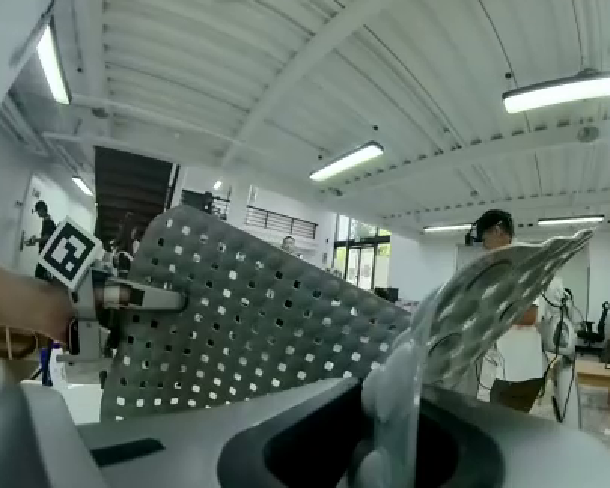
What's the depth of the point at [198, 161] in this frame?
I'd say 338.0 cm.
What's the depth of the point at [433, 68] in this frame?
I'd say 139.2 cm.
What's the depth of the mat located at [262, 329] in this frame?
I'd say 29.1 cm.
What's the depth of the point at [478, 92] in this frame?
I'd say 142.3 cm.
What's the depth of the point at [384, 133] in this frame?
I'd say 238.1 cm.
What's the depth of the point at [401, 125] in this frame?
I'd say 218.0 cm.
